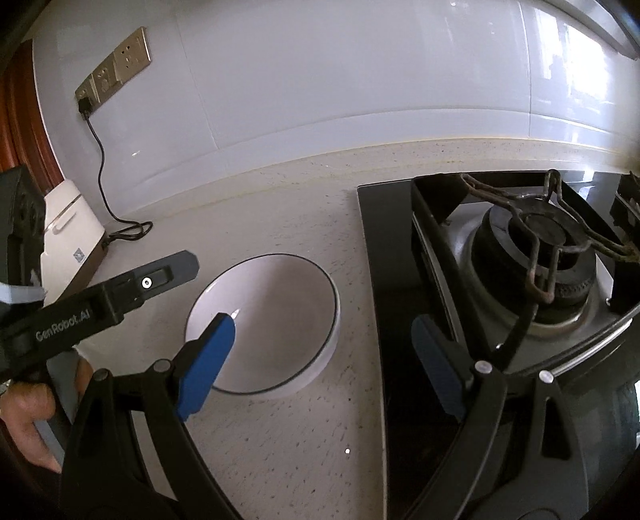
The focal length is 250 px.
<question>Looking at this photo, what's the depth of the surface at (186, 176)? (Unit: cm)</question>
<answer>41.8</answer>
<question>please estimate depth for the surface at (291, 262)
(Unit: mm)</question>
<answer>189</answer>
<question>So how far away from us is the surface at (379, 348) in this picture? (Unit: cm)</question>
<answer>17.9</answer>
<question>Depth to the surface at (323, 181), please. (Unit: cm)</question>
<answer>41.2</answer>
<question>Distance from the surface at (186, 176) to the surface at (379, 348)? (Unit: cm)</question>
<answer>45.3</answer>
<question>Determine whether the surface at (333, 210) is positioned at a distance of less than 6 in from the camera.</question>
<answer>Nope</answer>
